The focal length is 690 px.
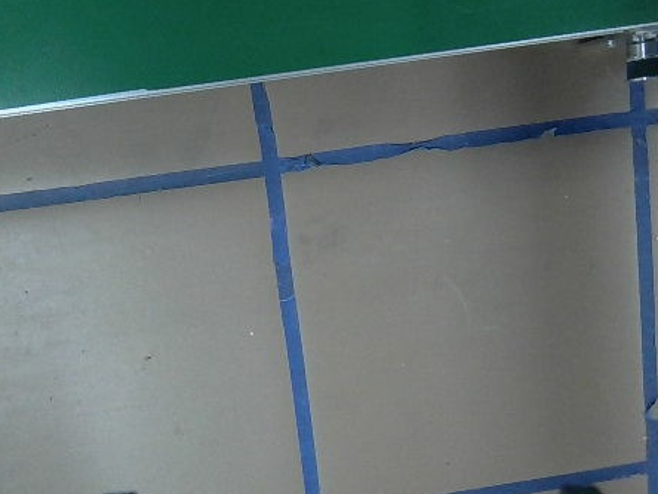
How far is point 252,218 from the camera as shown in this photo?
1.414 ft

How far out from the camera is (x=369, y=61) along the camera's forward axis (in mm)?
352

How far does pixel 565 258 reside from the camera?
46.0 centimetres

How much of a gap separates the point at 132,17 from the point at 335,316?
0.218 meters

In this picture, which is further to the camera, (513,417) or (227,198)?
(513,417)

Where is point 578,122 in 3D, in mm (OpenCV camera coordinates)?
(158, -79, 446)

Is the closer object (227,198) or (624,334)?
(227,198)

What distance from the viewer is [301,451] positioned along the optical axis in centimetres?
45.7

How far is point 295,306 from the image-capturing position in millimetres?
442

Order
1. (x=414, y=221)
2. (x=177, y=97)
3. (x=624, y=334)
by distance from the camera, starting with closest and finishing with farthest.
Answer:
(x=177, y=97), (x=414, y=221), (x=624, y=334)

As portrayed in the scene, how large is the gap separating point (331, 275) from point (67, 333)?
0.560ft

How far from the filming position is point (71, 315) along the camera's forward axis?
0.425 m

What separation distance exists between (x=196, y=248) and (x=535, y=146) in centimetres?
22.4

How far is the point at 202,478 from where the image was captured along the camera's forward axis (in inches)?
17.75

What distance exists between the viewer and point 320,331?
0.447m

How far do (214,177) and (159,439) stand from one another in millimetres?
175

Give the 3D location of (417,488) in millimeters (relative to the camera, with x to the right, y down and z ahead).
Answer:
(60, 164, 470)

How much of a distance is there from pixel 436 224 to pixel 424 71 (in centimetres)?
9.6

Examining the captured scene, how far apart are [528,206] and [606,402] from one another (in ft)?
0.484

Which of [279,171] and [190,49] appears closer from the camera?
[190,49]

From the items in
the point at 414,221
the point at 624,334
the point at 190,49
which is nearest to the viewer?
the point at 190,49

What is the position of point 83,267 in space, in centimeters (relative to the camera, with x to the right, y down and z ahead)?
(-15.3, 1.3, 42.2)

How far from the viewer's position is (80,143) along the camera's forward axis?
16.19 inches
